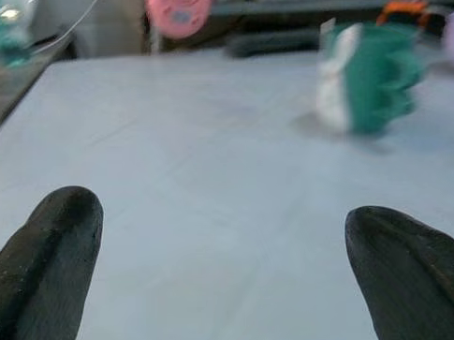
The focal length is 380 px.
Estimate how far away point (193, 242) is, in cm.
24.0
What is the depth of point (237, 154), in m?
0.343
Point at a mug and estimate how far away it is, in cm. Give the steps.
Position in the image: (369, 78)
Edges: (319, 75), (416, 83)
Apparent size = √((416 - 319)² + (83 - 75)²) = 97 px
Physical size ≈ 8.4 cm
Distance from the camera = focal length × physical size / apparent size = 380 × 8.4 / 97 = 32.9 cm
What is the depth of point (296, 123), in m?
0.398
